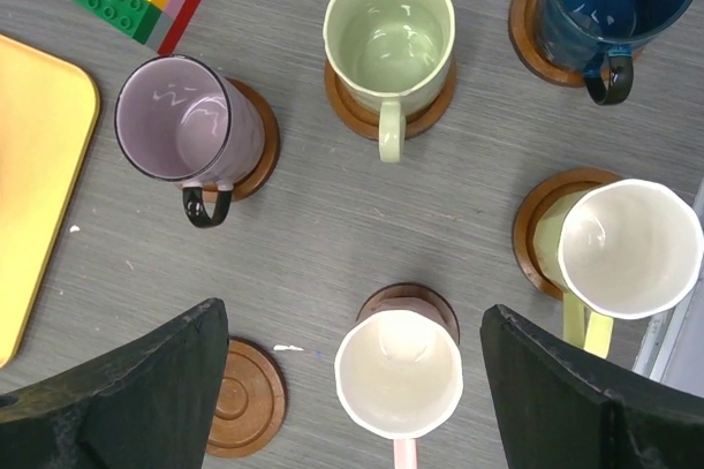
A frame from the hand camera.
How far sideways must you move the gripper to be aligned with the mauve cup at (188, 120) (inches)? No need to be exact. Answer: 6 inches to the left
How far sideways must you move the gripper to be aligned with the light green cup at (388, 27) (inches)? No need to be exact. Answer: 1 inch to the right
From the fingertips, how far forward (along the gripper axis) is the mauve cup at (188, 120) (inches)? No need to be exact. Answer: 11 inches
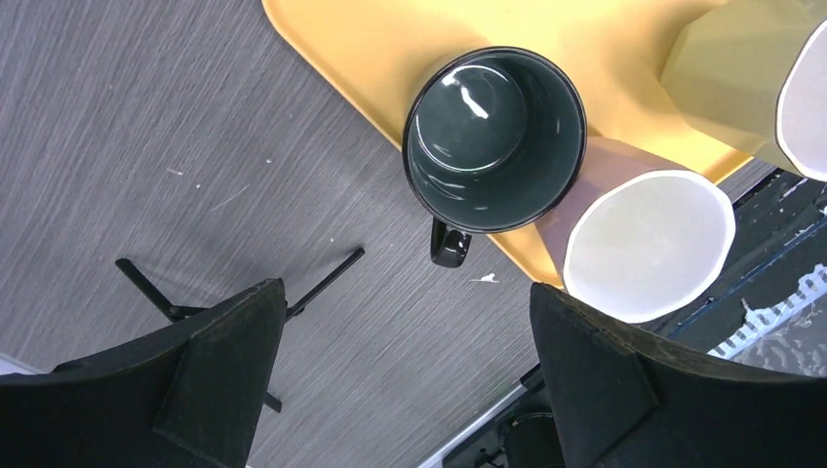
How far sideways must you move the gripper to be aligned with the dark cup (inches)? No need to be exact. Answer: 2 inches to the right
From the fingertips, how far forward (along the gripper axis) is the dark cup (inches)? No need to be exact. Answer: 6 inches
